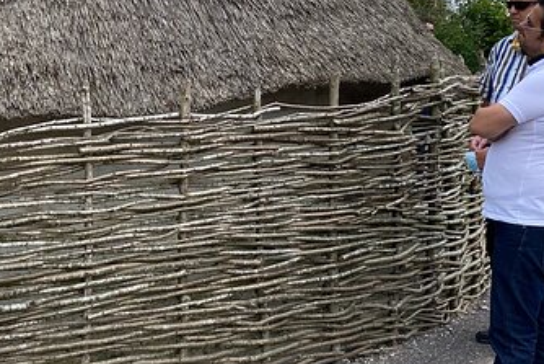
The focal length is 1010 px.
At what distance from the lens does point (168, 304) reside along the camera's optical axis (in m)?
5.04

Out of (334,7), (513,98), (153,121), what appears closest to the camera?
(513,98)

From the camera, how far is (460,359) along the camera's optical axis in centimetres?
581

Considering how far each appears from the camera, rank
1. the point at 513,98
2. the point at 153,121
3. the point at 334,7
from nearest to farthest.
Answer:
1. the point at 513,98
2. the point at 153,121
3. the point at 334,7

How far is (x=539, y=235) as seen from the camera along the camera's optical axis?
4.20 meters

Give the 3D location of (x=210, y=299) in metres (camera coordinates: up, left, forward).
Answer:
(-0.59, 0.31, 5.14)

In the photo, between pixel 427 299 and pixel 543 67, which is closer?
pixel 543 67

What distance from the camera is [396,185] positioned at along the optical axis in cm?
587

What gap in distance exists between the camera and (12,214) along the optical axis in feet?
15.7

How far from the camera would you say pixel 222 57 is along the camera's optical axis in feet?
17.3

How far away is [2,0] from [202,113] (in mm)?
1216

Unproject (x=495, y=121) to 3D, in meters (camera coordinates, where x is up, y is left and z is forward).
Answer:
(0.24, -0.90, 4.15)

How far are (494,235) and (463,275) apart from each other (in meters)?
2.24

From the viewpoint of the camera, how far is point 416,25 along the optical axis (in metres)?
6.83

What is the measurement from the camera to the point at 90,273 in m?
4.76

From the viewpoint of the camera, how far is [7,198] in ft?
15.5

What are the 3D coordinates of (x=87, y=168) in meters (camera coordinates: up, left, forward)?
(0.06, 0.87, 4.72)

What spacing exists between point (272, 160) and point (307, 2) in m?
1.16

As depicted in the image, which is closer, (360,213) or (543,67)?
(543,67)

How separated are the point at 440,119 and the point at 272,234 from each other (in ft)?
5.01

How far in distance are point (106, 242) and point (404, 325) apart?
6.90ft

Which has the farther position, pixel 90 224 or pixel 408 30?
pixel 408 30

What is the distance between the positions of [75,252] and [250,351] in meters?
1.23
